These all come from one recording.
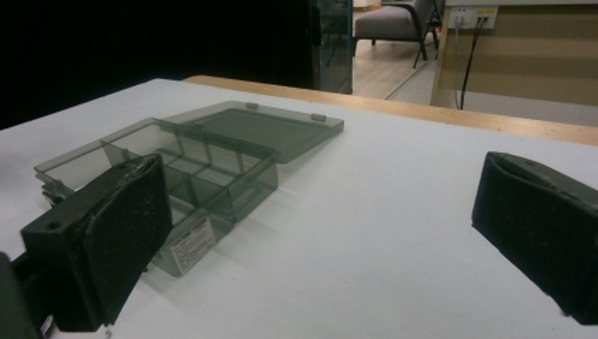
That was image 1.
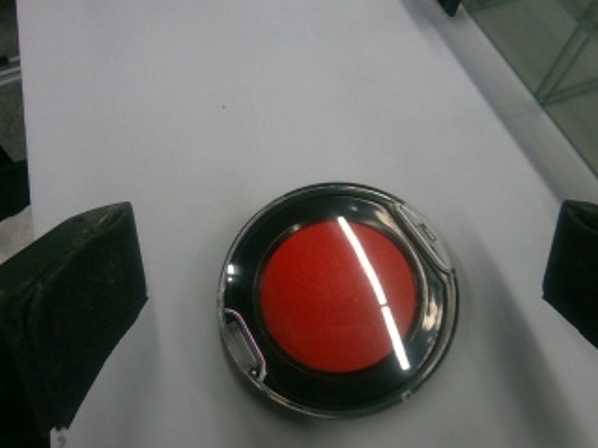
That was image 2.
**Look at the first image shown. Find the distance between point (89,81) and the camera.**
31.6 inches

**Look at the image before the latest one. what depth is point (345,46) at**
65.3 inches

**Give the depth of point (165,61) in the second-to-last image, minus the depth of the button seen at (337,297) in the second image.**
33.2 inches

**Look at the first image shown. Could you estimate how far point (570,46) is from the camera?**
43.5 inches

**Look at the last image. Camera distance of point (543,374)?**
3.9 inches

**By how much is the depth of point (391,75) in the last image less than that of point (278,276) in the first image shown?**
2.8 inches

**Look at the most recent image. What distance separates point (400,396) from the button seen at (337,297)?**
1.1 inches

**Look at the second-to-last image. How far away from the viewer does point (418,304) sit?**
7.2 inches

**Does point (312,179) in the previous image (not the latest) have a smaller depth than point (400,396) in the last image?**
Nope

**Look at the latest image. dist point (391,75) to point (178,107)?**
3.0 inches

